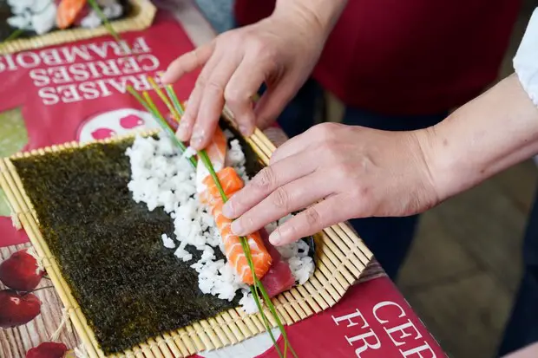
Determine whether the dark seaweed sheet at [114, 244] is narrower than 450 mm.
yes
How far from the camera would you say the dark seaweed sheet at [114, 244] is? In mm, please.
776 mm
